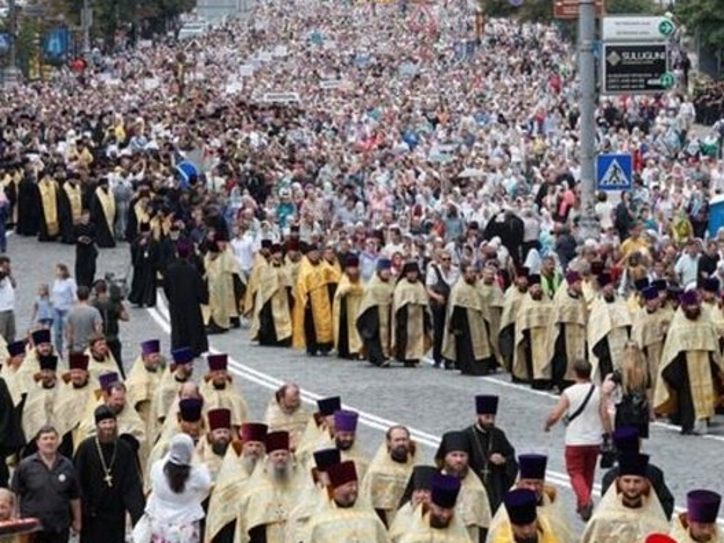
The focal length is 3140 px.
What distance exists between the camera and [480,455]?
2122 centimetres

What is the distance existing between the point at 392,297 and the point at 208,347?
8.13 feet

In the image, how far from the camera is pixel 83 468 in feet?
70.8

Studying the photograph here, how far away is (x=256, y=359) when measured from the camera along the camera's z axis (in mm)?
35305

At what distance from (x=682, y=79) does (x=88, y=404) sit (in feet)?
181

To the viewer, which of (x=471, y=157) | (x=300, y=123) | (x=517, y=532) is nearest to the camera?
(x=517, y=532)

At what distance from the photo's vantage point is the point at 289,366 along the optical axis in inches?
1362

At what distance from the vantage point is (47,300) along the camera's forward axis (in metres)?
33.0

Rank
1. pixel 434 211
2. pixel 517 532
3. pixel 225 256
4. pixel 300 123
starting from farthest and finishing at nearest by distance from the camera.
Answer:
pixel 300 123
pixel 434 211
pixel 225 256
pixel 517 532

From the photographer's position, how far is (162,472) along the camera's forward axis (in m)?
20.4

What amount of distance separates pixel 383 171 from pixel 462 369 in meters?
21.1

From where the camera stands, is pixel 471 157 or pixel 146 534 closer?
pixel 146 534

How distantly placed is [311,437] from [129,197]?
88.1ft

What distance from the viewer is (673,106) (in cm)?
6667

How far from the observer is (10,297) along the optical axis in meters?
33.6

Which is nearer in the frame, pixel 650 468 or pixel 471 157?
pixel 650 468

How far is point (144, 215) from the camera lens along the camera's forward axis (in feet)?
149

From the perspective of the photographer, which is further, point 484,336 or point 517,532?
point 484,336

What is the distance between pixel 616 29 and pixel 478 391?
391 inches

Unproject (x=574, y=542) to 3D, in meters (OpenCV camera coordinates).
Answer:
(1.29, 1.64, 19.01)

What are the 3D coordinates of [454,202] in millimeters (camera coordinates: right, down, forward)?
(1317, -983, 44916)

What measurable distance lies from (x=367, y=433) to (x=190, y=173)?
2431 cm

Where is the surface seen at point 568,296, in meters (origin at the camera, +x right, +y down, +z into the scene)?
(2.07, 0.25, 31.51)
